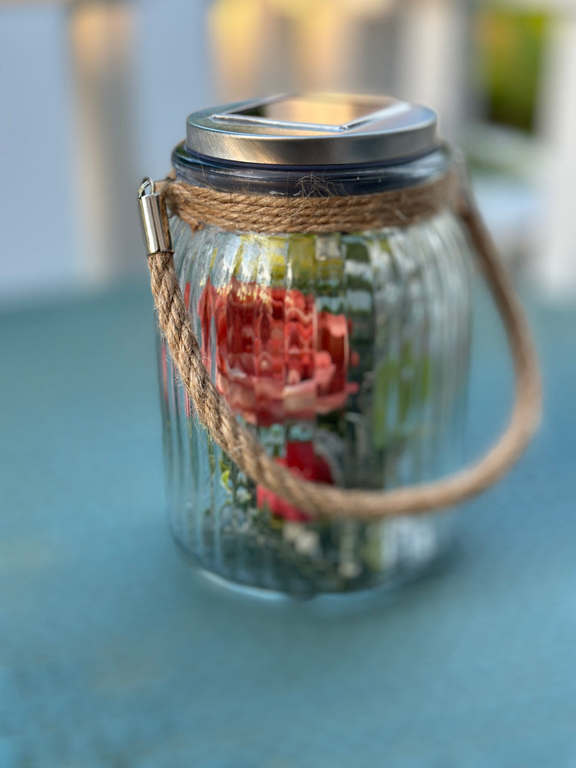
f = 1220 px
(1) What width must the gripper clear to close on the metal rope clasp at (153, 219)? (Unit: cm)
Solution: roughly 0.8 cm
(2) How far is the metal lid at (312, 130) from where the picture was taken? (Unit: cm)
Solution: roughly 36.3 cm
(3) How wide is the glass jar lantern where the fingers would close on it? (Unit: cm)
Solution: roughly 10.1 cm
(4) How wide is the red faux flower at (275, 351), so I know how far to open the claw? (Unit: cm)
Solution: roughly 5.6 cm
(5) What's the range from the camera to the glass jar lantern? (Unit: cm)
Solution: roughly 38.6 cm
